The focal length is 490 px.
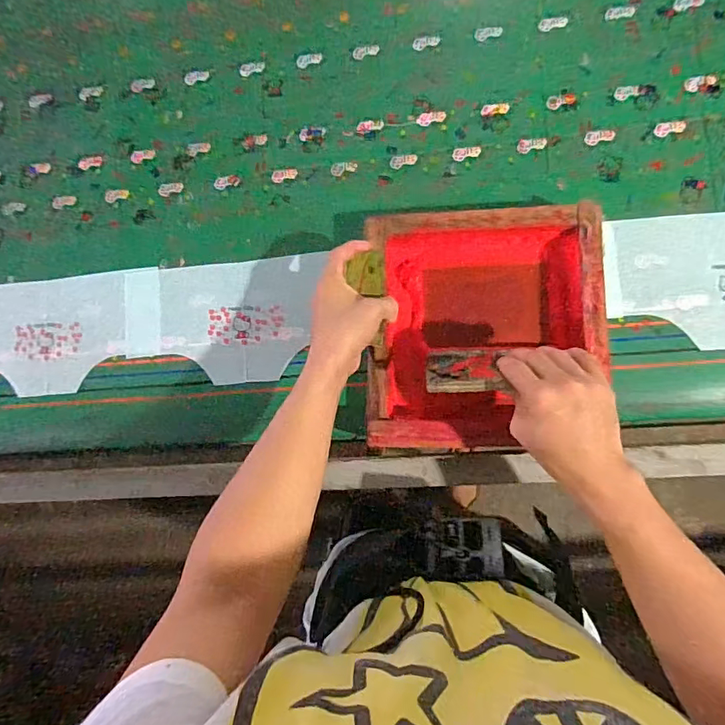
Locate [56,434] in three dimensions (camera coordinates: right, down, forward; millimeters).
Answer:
(-403, 94, 641)

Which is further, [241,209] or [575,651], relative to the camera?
[241,209]

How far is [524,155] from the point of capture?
0.579 m

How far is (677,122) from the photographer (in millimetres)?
555

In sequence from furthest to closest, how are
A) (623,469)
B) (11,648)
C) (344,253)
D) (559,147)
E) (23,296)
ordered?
1. (11,648)
2. (23,296)
3. (559,147)
4. (344,253)
5. (623,469)

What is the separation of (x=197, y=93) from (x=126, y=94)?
0.325 ft

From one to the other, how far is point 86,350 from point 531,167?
0.597 meters

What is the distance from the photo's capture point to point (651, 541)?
37.3 centimetres

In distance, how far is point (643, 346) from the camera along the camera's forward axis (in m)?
0.548

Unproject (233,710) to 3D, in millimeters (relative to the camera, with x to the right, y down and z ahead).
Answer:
(-73, 197, 276)

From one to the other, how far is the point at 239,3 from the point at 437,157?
1.134 feet

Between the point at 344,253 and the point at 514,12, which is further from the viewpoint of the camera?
the point at 514,12

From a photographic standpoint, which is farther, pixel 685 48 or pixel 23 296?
pixel 23 296

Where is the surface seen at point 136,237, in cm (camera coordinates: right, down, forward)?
(-29.7, -16.5, 63.9)

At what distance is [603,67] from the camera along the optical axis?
0.574 meters

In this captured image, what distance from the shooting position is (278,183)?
62.0cm

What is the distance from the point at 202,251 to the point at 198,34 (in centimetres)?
29.6

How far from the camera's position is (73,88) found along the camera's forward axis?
66.0cm

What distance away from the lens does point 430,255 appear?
1.846ft

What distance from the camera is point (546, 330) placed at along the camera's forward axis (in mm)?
551

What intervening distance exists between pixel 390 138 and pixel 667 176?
1.065 ft

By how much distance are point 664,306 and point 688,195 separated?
130 mm

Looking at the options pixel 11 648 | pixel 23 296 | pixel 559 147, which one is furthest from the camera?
pixel 11 648
